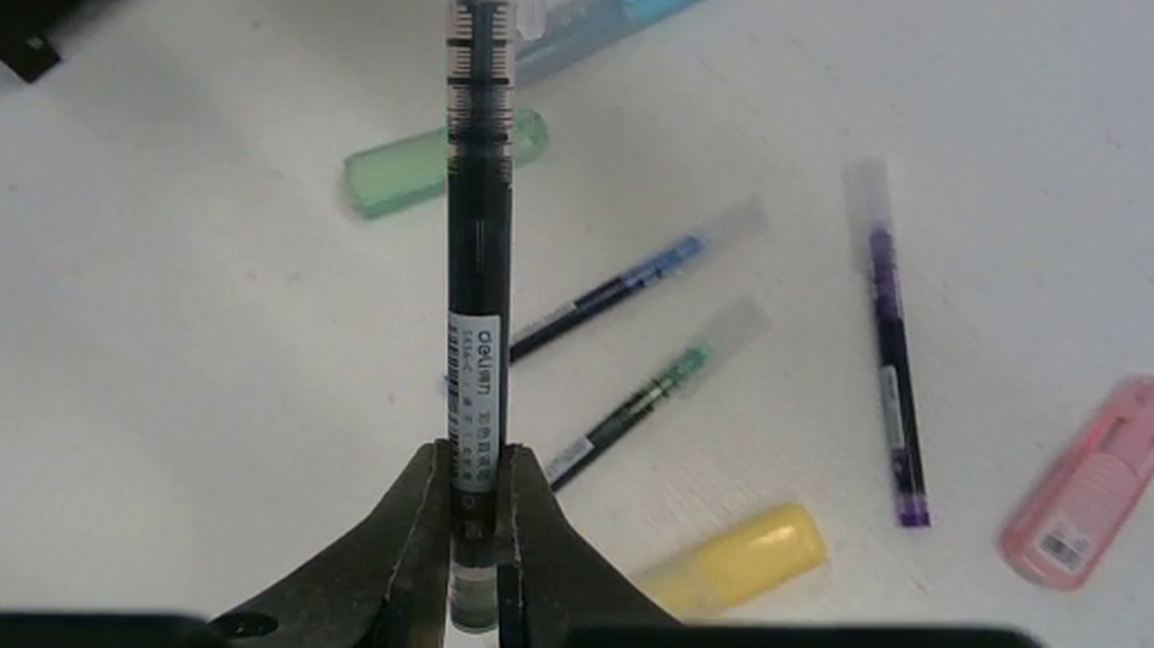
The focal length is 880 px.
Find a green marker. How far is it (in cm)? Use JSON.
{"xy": [720, 341], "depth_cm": 33.6}
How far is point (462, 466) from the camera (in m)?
0.14
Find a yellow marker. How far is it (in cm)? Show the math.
Pixel: (769, 548)
Edges: (718, 538), (748, 597)
Span in pixels = √((748 − 718)² + (597 − 538)²) = 66 px
Physical span ≈ 2.2 cm
Depth = focal length × physical span / span in pixels = 880 × 2.2 / 66 = 29.3 cm
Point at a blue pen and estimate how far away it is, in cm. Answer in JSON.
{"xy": [740, 219], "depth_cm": 34.7}
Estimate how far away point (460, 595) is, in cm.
14.4
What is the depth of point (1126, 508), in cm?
29.4
